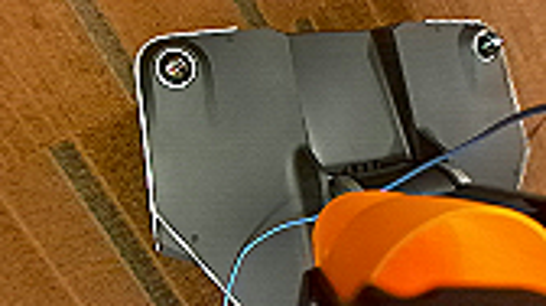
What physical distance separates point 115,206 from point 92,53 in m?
0.338

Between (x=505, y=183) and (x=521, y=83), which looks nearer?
(x=505, y=183)

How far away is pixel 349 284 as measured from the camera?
114 millimetres

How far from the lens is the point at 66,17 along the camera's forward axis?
63.1 cm

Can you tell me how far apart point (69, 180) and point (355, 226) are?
26.87 inches

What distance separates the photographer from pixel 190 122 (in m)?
0.401

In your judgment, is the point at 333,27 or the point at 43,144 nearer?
the point at 43,144

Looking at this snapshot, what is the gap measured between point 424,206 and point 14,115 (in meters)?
0.774

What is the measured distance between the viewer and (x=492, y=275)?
13.3cm

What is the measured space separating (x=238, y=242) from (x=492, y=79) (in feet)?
1.754

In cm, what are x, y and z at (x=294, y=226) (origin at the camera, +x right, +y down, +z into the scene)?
(2.9, 10.0, 40.3)

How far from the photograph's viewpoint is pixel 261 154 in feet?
1.353

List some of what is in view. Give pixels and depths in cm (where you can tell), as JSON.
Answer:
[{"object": "thin blue cable", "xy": [264, 236]}, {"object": "wooden floor", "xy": [66, 99], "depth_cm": 62.9}, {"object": "orange bowl", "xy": [424, 239]}]

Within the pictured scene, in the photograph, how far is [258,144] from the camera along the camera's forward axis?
0.413m

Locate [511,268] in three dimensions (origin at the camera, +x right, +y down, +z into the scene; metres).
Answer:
(0.102, 0.049, 0.126)

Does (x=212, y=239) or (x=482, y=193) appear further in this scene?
(x=212, y=239)

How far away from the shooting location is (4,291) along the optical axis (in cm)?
60.3

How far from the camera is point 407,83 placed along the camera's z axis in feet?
1.638
